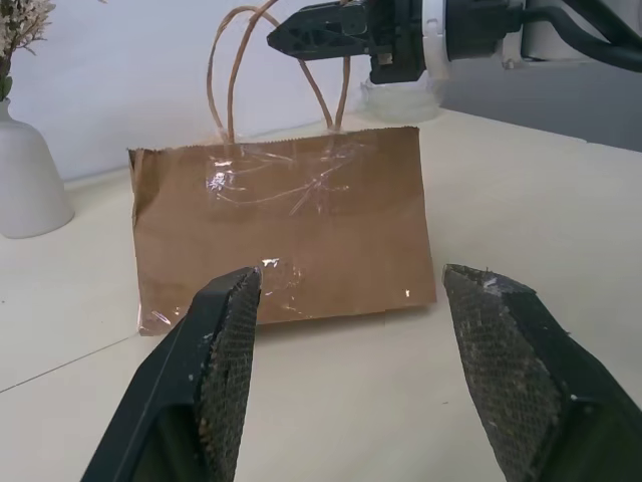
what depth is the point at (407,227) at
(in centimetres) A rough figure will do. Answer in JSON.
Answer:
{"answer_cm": 28}
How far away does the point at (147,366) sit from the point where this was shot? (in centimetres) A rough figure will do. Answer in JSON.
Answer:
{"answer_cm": 7}
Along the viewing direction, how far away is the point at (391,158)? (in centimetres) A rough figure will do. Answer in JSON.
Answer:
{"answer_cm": 28}
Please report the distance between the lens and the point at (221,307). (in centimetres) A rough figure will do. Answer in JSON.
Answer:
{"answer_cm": 7}
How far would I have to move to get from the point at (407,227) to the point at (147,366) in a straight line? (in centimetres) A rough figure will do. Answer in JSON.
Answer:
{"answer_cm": 23}
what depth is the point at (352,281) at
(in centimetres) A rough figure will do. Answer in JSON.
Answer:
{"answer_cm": 27}
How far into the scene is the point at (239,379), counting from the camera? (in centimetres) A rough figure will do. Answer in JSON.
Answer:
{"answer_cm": 8}
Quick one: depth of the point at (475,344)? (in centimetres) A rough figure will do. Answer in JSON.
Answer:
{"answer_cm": 8}
